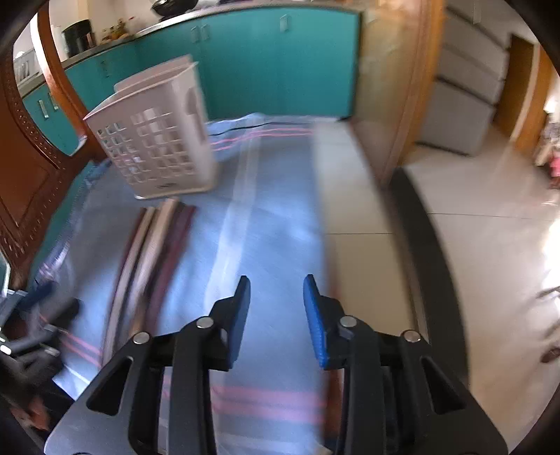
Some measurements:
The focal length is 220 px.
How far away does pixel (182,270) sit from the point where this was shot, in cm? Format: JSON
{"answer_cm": 20.4}

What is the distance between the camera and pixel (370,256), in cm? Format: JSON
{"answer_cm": 70.4}

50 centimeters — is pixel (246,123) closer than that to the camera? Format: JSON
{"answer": true}

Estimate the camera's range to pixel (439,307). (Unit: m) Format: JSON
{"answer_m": 0.543}

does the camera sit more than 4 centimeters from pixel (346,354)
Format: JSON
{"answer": true}

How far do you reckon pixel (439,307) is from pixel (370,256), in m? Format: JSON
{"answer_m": 0.330}

